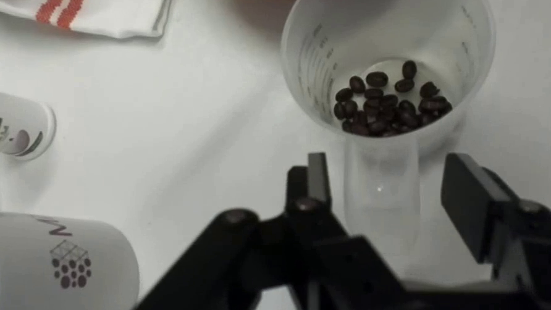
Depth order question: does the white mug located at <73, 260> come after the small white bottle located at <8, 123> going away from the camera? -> no
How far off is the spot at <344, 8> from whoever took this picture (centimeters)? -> About 21.3 centimeters from the camera.
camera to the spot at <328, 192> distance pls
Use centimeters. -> It's 13.9 centimeters away.
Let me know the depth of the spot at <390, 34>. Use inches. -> Its depth is about 9.4 inches.
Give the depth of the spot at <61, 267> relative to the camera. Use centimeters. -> Around 22.7 centimeters.
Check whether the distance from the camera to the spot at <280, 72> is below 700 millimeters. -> yes
